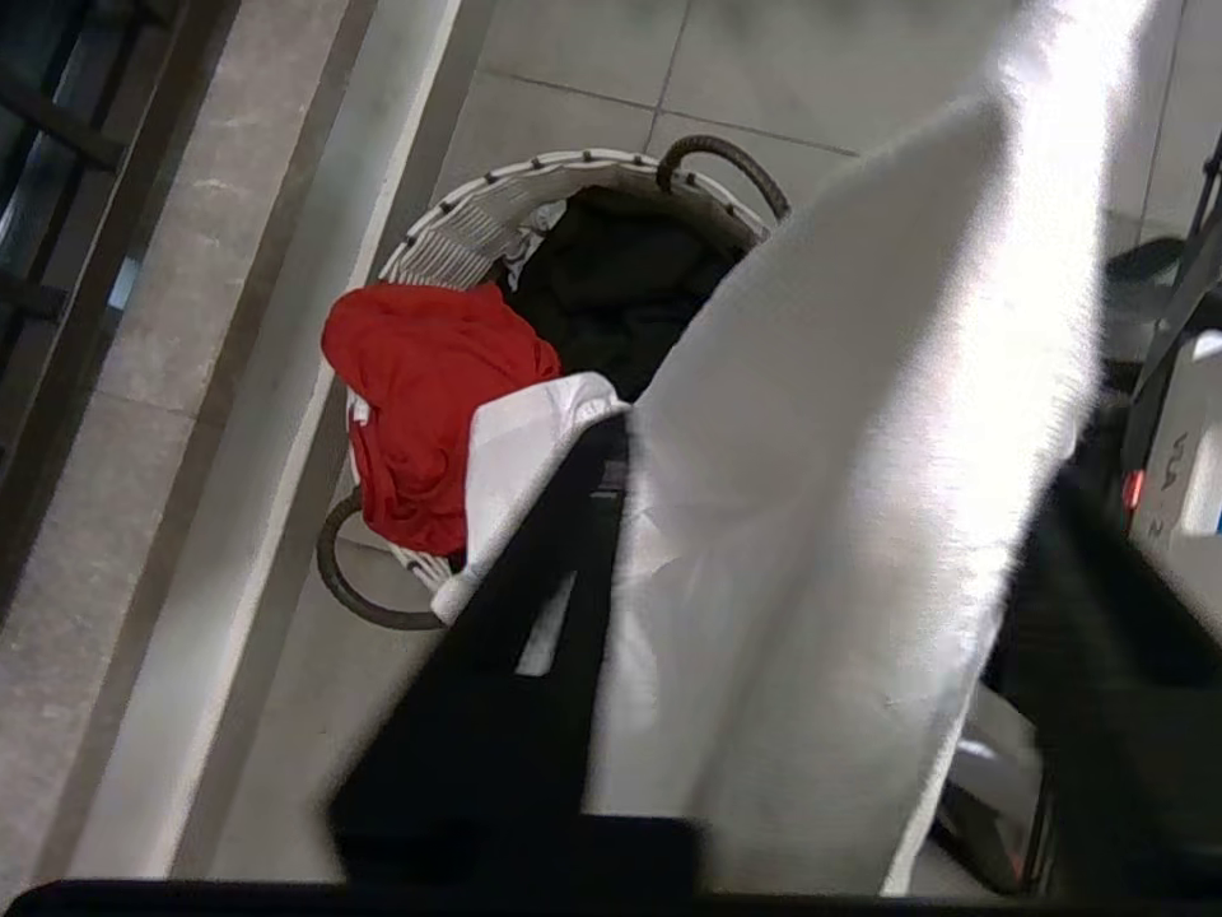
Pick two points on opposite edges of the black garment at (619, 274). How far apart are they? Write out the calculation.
True span ≈ 14.1 cm
Opposite edges: (559, 357), (667, 210)
Span in the image = √((667 − 559)² + (357 − 210)²) = 182 px
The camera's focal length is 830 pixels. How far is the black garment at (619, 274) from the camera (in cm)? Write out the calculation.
Distance from the camera = focal length × true span / span in the image = 830 × 14.1 / 182 = 64.3 cm
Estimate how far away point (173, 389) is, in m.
0.706
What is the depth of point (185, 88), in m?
0.696
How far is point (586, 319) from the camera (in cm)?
65.2
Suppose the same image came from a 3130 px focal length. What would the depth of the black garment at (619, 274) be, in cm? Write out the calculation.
Distance from the camera = focal length × true span / span in the image = 3130 × 14.1 / 182 = 242.5 cm
